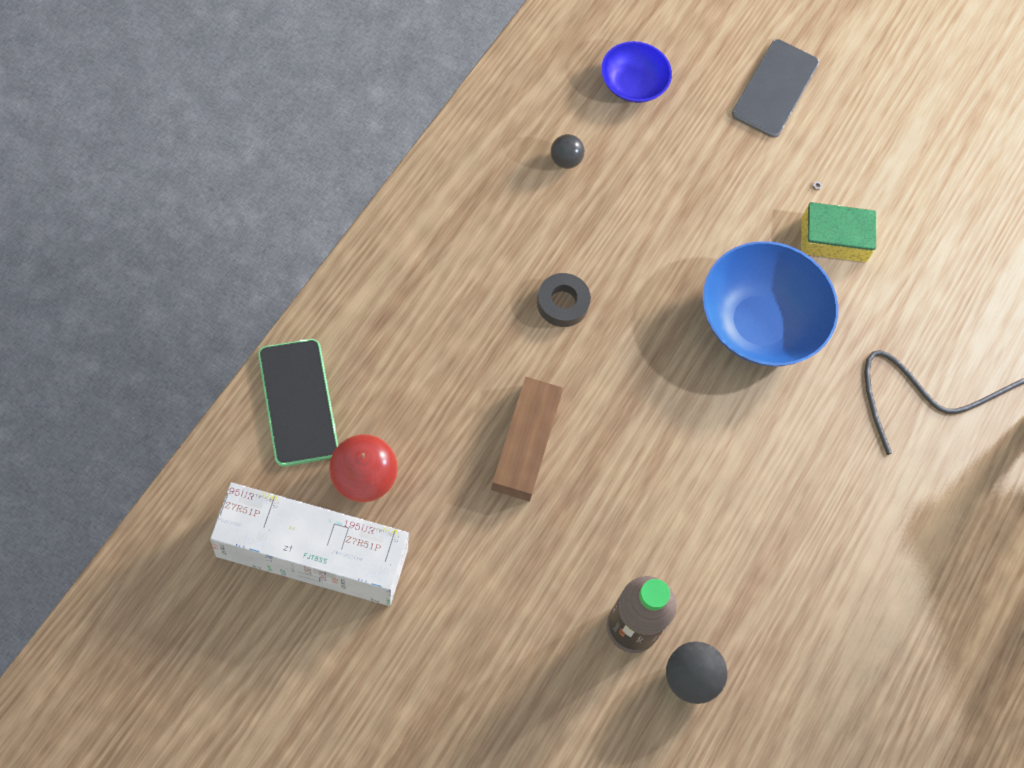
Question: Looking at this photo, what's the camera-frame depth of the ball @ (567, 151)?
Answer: 6.0 feet.

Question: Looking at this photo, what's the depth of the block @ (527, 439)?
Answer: 5.6 feet.

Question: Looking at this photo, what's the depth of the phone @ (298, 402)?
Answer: 5.6 feet.

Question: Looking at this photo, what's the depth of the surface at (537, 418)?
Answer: 5.6 feet.

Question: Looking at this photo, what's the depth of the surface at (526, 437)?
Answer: 5.6 feet.

